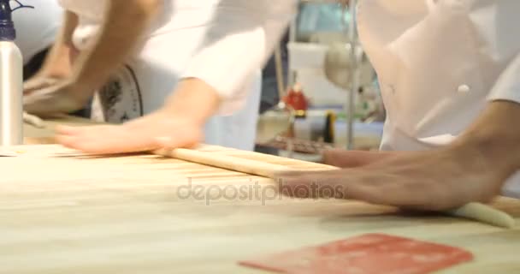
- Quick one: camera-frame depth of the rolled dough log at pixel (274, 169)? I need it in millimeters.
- 1209 mm
